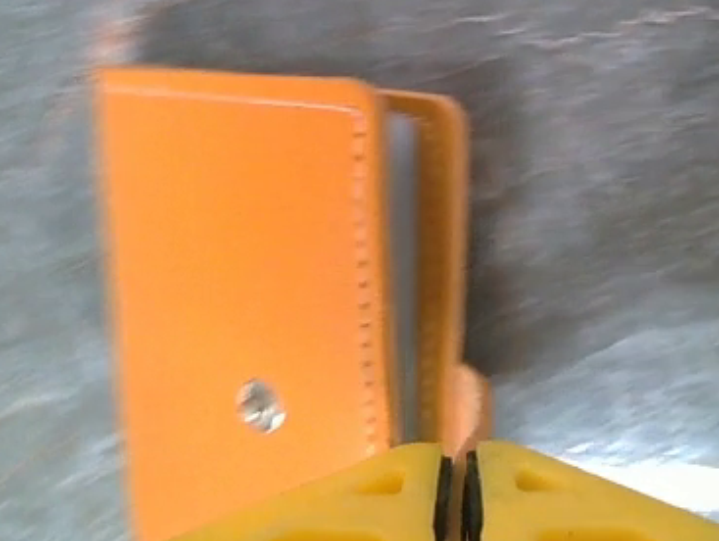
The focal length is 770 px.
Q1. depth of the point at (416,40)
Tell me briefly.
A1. Somewhere near 12 cm.

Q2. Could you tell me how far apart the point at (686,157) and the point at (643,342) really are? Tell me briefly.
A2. Roughly 3 cm in a straight line.

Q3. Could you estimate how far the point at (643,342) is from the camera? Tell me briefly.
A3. The depth is 12 cm.

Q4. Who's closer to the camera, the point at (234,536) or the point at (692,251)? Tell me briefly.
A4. Should be the point at (234,536).

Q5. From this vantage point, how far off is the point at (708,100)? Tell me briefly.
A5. The camera is 10 cm from the point at (708,100).

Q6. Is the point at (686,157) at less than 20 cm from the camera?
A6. yep

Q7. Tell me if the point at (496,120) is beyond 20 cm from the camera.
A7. nope

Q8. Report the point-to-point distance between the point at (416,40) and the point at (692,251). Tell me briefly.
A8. It comes to 6 cm.

